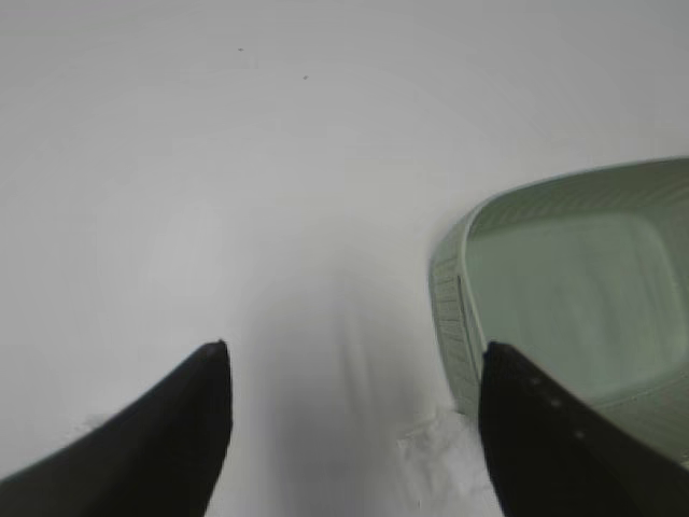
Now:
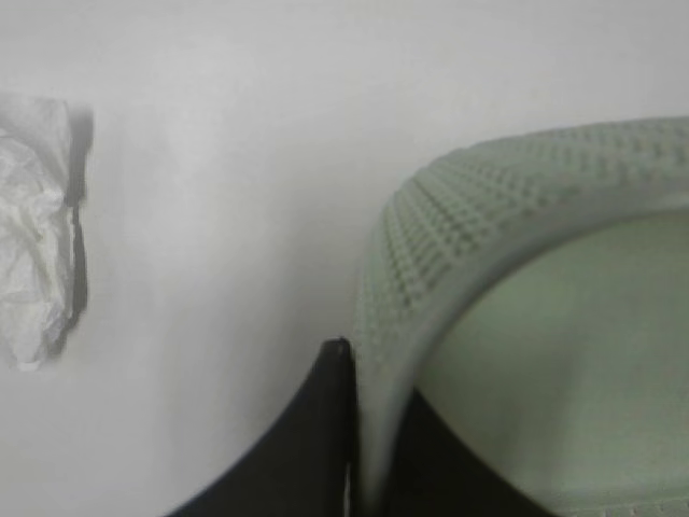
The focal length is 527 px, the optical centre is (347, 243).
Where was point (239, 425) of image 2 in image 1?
out of view
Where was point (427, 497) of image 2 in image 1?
on the gripper
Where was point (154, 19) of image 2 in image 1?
[197, 335]
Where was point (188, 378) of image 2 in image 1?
out of view
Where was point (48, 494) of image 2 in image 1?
out of view
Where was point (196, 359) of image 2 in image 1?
out of view
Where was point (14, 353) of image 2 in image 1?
out of view
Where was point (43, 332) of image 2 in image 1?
out of view
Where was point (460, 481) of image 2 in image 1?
on the gripper
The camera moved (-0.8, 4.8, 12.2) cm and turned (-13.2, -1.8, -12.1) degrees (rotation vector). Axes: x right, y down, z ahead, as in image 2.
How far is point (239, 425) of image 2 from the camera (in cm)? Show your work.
In image 1: out of view, so can't triangulate
Estimated depth ≈ 22.8 cm
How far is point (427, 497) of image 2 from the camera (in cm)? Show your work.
In image 1: it moves with the camera, so can't triangulate
Estimated depth ≈ 6.5 cm
